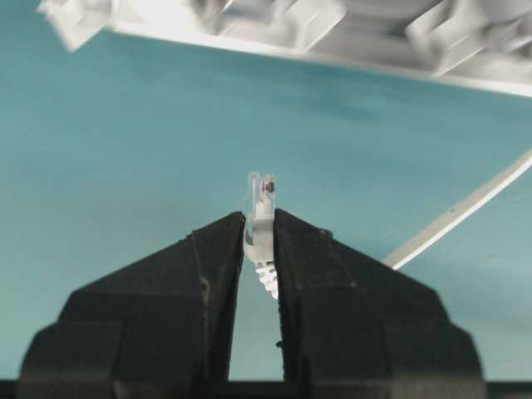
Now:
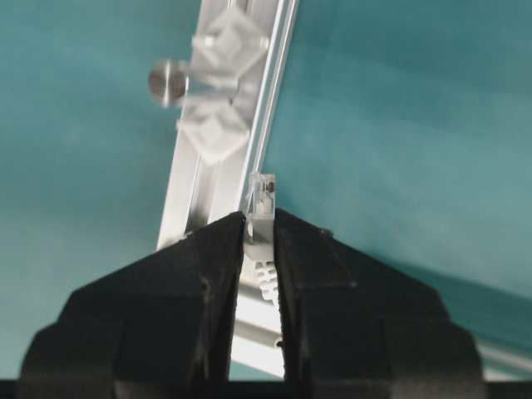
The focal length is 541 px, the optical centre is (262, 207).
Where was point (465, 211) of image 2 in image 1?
out of view
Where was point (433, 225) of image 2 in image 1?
out of view
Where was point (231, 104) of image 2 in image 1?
out of view
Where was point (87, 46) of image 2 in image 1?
out of view
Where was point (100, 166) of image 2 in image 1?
out of view
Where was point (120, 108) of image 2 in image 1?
out of view
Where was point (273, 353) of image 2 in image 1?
[182, 16]
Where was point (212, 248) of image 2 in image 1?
on the gripper
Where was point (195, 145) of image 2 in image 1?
out of view
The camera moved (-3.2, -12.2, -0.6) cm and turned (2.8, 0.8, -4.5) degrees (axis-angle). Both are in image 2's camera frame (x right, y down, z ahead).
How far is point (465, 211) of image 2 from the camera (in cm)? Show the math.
Match in image 1: out of view, so can't triangulate
Estimated depth: about 21.2 cm
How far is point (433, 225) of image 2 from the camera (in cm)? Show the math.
Match in image 1: out of view, so can't triangulate
Estimated depth: about 21.6 cm
